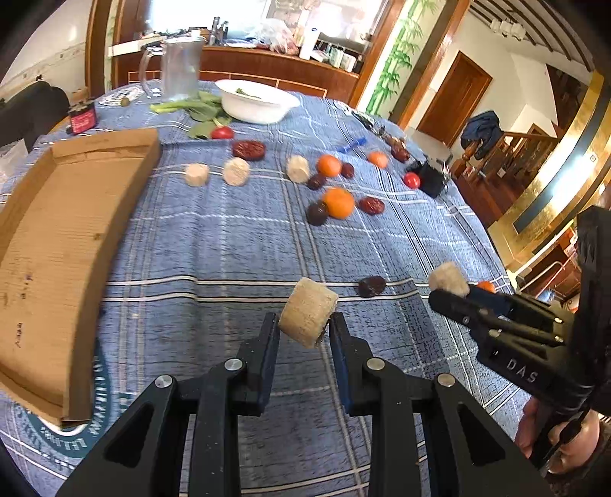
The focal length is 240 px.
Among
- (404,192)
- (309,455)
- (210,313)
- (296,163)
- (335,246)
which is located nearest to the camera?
(309,455)

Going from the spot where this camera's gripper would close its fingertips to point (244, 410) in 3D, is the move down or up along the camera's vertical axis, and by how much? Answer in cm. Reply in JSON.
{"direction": "down", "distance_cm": 1.7}

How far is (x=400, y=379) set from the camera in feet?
0.22

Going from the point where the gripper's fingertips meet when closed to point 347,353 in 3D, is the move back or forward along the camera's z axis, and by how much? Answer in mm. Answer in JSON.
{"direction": "back", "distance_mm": 46}

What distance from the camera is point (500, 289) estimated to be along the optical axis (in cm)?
26.3

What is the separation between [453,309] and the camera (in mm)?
137

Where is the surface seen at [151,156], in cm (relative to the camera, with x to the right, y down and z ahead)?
(-17.2, -11.4, 20.5)

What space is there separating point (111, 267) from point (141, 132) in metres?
0.17

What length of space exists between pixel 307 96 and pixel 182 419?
653 mm

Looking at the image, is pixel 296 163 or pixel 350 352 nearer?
pixel 350 352

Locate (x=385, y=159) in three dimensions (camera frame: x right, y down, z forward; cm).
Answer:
(13.7, -16.6, 35.9)

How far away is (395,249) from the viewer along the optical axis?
0.825ft

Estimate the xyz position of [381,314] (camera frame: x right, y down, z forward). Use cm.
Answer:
(6.9, 5.1, 19.9)

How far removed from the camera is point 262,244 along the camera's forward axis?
0.21m

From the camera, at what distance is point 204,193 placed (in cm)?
22.4

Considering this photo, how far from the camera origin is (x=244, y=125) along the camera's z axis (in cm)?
33.6

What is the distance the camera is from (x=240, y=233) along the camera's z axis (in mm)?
207

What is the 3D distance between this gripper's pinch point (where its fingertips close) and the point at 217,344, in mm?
67

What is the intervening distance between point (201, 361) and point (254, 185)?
0.19 metres

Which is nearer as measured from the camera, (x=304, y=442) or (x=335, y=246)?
(x=304, y=442)

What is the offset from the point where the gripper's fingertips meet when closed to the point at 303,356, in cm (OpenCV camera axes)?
(-0.1, 3.7, 2.8)

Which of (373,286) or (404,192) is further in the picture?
(404,192)

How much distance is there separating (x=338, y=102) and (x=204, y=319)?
2.016 feet

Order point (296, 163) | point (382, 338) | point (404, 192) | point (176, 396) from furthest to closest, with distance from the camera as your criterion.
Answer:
point (404, 192) > point (296, 163) > point (382, 338) > point (176, 396)

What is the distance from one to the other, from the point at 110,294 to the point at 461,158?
138.67 inches

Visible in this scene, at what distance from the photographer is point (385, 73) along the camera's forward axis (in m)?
0.79

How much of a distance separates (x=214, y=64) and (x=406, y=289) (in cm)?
101.1
